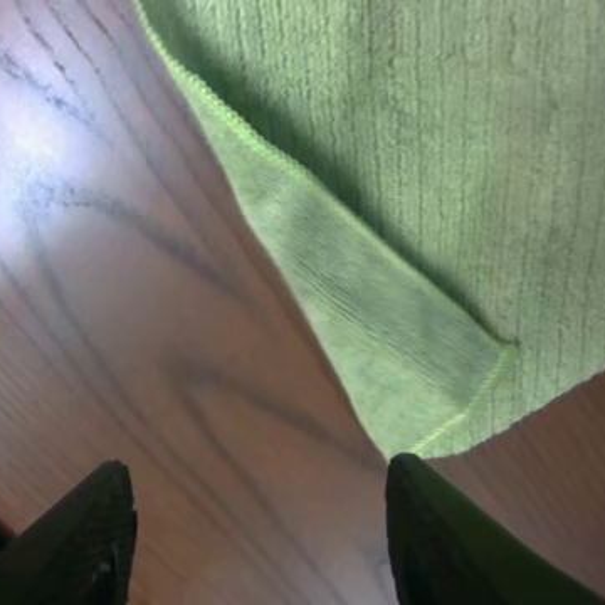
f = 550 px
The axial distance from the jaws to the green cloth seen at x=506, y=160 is 12.3 centimeters.
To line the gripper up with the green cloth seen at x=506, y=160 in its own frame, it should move 9.0 centimeters to the right and 3.7 centimeters up.
